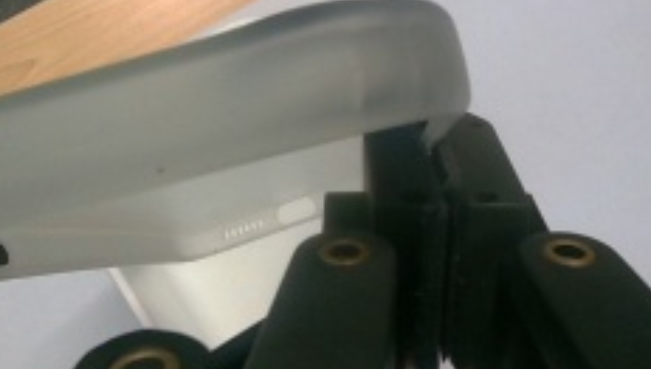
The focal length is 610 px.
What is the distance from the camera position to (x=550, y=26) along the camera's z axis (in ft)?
1.088

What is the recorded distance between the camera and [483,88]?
0.318 metres

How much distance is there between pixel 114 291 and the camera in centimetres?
28.8

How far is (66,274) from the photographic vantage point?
293 millimetres

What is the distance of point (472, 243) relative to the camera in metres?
0.086

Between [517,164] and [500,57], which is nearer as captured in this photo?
[517,164]

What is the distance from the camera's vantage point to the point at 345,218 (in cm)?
9.6

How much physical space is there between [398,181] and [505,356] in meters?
0.031

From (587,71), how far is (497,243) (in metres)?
0.267

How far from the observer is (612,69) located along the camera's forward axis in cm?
31.7

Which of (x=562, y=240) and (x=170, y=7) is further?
(x=170, y=7)

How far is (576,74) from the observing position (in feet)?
1.040

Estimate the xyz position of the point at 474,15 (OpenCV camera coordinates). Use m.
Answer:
(0.084, -0.094, 0.340)

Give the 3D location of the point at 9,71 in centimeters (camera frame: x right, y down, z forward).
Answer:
(-17.9, -6.4, 36.9)

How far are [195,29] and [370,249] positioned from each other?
316 millimetres

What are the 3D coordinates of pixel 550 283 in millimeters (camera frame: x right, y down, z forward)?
(28, 12, 73)

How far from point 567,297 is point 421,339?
27mm

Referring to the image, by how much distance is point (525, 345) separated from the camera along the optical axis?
0.259ft

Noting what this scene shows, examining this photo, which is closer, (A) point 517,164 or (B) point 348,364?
(B) point 348,364

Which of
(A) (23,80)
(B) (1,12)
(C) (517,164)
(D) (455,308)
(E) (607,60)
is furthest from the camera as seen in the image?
(B) (1,12)

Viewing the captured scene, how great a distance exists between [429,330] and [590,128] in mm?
249

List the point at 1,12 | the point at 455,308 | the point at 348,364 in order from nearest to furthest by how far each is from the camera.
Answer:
1. the point at 348,364
2. the point at 455,308
3. the point at 1,12
